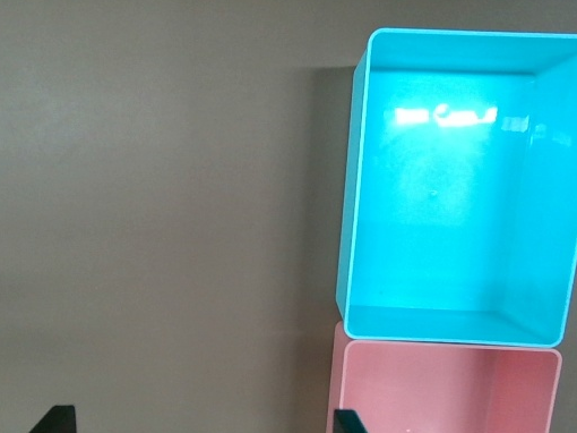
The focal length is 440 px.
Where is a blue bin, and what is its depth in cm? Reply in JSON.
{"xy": [474, 122], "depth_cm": 53.0}
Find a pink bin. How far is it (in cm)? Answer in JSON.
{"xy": [462, 412], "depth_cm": 59.4}
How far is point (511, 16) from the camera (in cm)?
50.6
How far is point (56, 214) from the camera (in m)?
0.561
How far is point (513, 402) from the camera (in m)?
0.553
